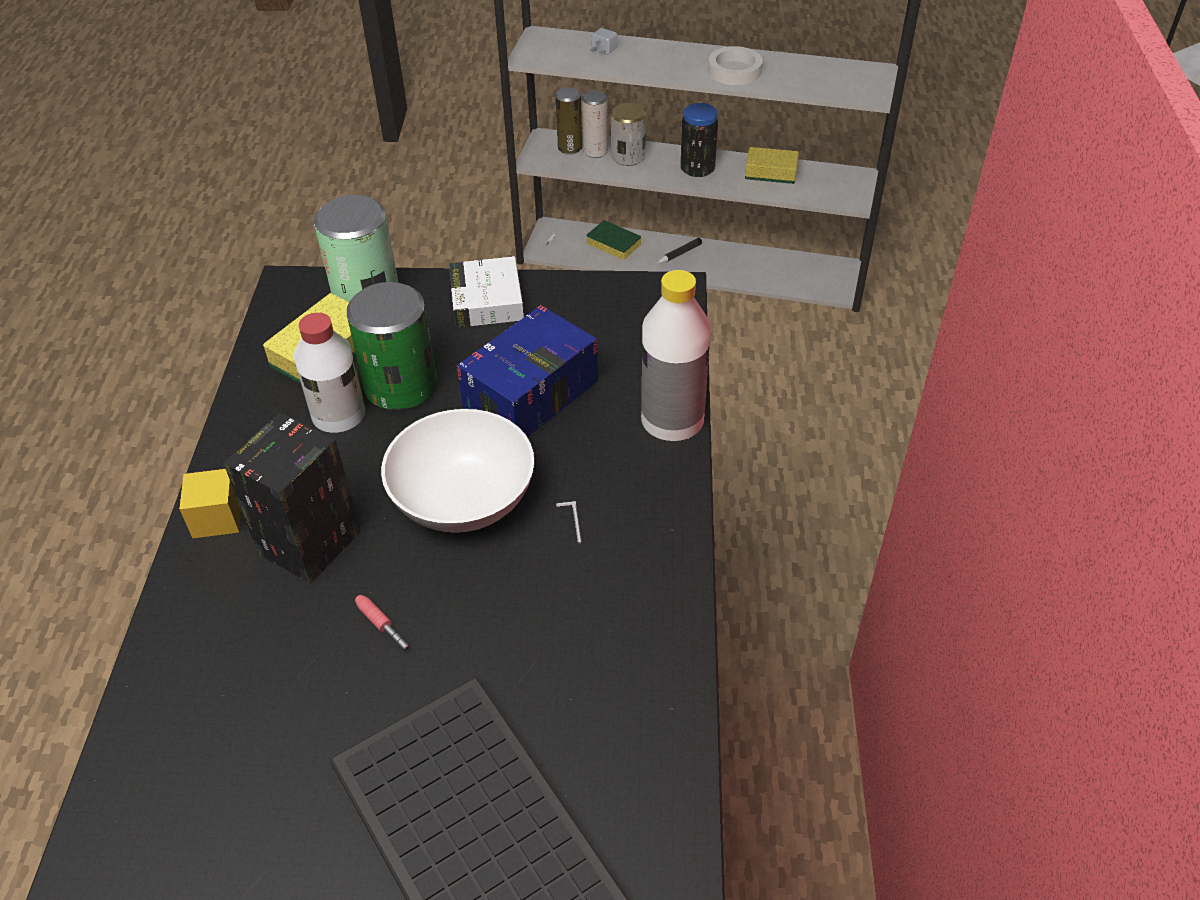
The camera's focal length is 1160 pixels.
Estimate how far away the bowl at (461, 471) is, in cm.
105.2
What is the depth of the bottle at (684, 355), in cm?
105.5
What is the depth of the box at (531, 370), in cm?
115.1
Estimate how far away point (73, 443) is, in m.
2.279
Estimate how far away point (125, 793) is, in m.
0.887
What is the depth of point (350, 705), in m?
0.935
